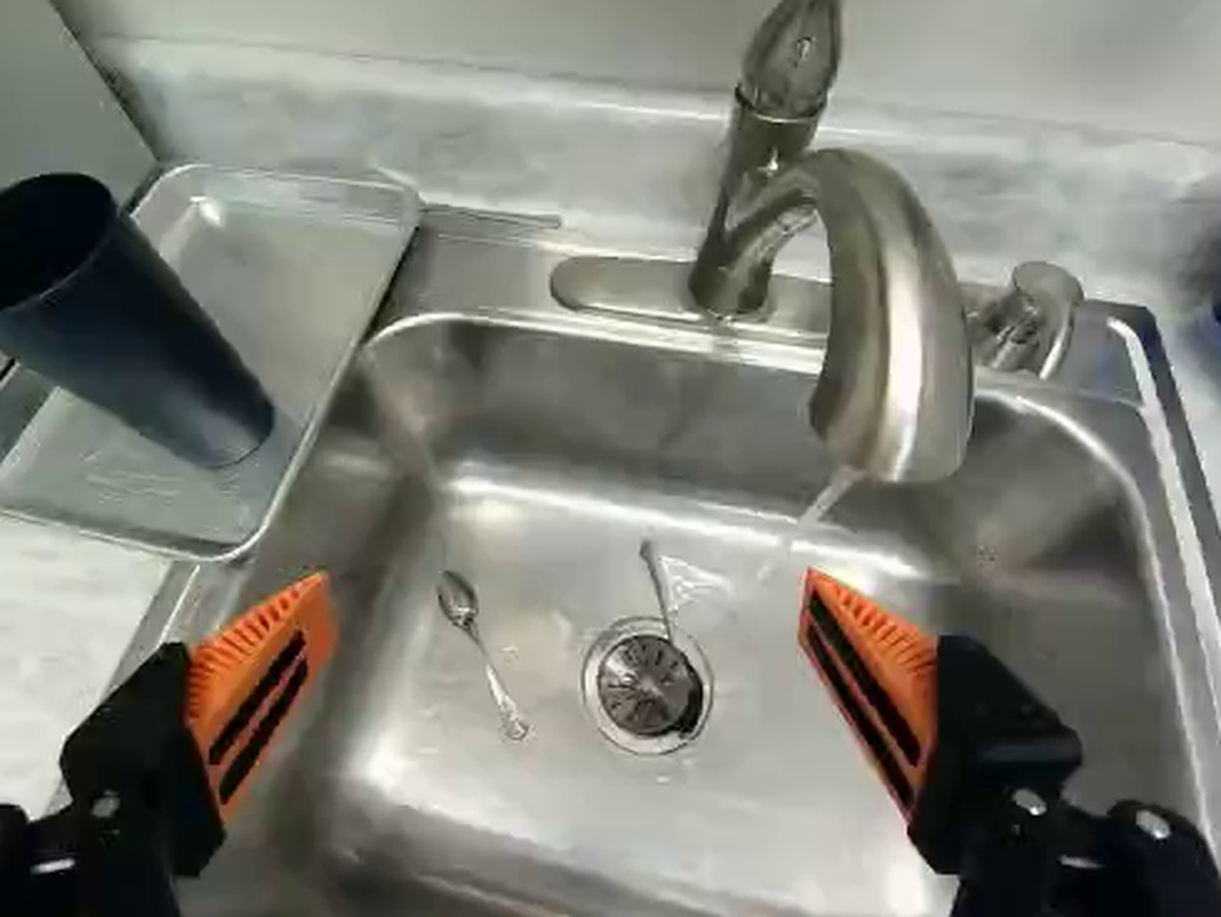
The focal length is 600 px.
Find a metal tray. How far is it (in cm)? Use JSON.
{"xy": [320, 337], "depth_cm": 44.7}
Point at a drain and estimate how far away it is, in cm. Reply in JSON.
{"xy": [644, 688], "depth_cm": 52.6}
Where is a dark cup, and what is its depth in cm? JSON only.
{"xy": [113, 317], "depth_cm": 27.6}
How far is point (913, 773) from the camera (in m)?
0.123
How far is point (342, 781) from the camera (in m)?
0.480
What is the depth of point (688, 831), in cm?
47.1
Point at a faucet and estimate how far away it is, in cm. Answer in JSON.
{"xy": [888, 317], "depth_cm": 19.5}
